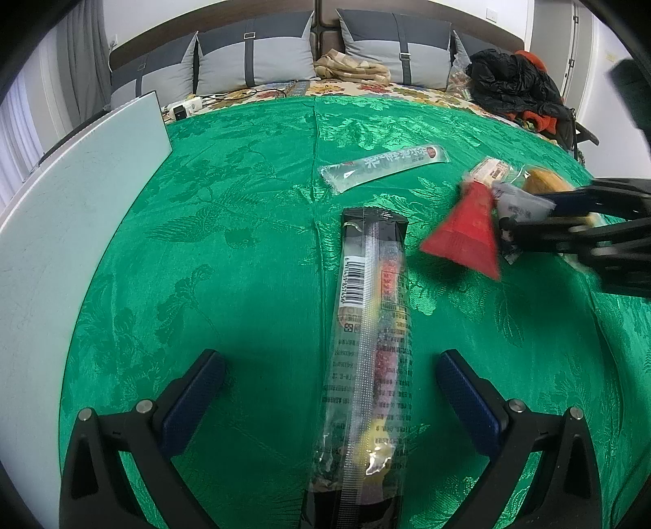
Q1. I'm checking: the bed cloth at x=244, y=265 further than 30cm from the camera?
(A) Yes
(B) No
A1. B

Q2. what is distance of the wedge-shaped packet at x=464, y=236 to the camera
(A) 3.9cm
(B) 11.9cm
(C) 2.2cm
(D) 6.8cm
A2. B

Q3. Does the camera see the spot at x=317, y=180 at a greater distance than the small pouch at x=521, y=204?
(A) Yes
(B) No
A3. A

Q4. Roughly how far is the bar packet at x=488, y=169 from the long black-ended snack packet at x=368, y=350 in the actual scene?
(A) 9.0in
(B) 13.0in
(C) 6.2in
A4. A

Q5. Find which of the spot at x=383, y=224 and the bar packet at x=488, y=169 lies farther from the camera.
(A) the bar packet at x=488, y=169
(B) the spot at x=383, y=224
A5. A

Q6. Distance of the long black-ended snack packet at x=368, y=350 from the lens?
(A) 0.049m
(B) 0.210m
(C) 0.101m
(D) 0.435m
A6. C

